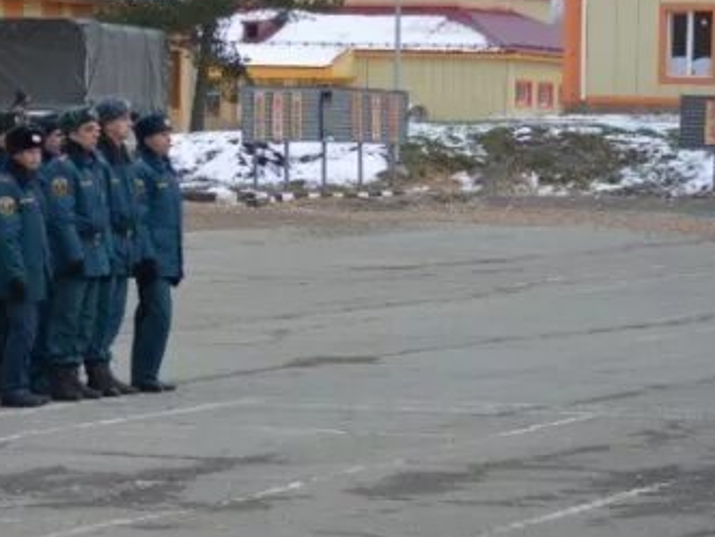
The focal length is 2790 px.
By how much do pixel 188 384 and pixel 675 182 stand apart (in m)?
35.6

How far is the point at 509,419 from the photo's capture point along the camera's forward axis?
1810 cm

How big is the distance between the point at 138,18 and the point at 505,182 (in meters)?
19.0

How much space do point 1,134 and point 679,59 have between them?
1894 inches

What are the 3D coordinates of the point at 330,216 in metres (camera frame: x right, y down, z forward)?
(-0.44, -0.84, 45.15)

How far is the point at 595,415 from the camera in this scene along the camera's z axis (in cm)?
1841

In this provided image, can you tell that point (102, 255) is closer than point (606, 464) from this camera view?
No

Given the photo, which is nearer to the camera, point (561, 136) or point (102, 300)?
point (102, 300)

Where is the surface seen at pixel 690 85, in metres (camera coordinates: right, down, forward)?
(7.85, -4.32, 65.88)

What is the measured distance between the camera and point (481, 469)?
15602 millimetres

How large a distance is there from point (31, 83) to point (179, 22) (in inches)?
836

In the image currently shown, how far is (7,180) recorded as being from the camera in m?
18.5

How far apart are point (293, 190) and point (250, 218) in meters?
7.42

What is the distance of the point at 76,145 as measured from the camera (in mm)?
19212

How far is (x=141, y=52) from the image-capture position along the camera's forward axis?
54.9m

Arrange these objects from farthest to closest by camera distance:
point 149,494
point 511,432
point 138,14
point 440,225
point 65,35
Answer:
point 138,14 → point 65,35 → point 440,225 → point 511,432 → point 149,494

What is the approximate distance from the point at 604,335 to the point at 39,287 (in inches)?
313

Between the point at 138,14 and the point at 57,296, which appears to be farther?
the point at 138,14

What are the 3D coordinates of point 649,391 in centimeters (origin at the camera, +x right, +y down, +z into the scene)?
(209, 88, 2007)

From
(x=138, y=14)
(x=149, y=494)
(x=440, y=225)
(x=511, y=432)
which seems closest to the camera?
(x=149, y=494)

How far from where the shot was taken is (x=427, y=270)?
33920 millimetres

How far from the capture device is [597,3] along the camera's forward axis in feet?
215

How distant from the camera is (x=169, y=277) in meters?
19.7
